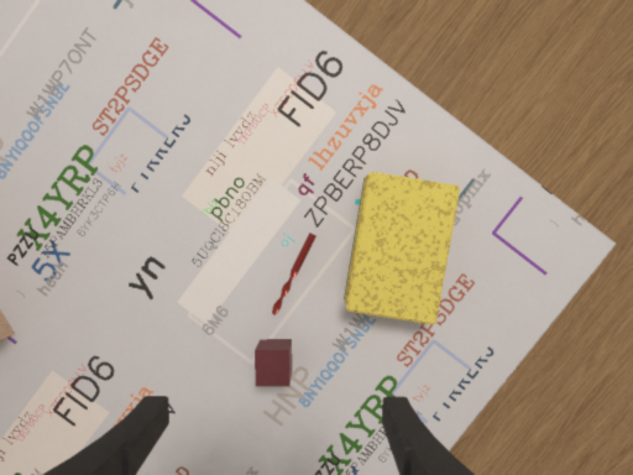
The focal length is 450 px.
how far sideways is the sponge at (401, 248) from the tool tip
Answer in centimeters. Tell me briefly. Should be 8.1 cm right.
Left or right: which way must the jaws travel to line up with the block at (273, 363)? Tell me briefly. Should be left.
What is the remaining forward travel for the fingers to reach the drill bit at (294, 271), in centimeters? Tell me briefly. 23.0 cm forward.
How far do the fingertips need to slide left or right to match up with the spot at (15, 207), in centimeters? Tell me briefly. Looks like 23.8 cm left.
